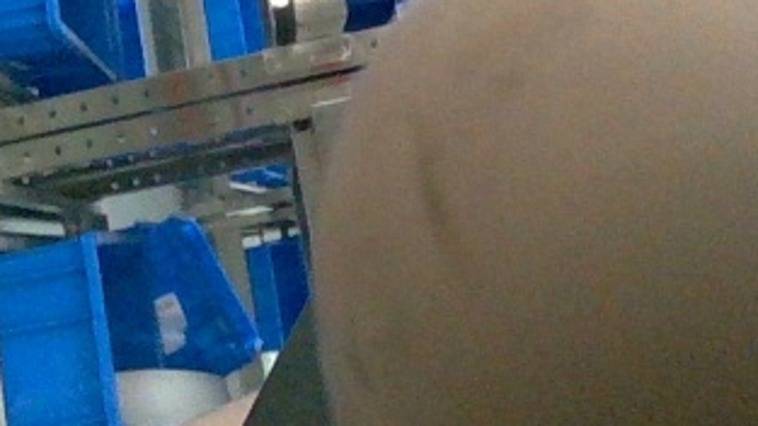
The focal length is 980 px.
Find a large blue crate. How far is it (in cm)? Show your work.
Pixel: (49, 311)
Endpoints: (4, 383), (110, 367)
Span in pixels = √((110 - 4)² + (383 - 367)²) = 107 px
True span ≈ 14.8 cm
Distance = focal length · true span / span in pixels = 980 · 14.8 / 107 = 135.6 cm
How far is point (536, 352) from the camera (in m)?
0.06
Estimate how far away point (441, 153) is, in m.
0.06
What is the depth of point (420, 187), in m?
0.06
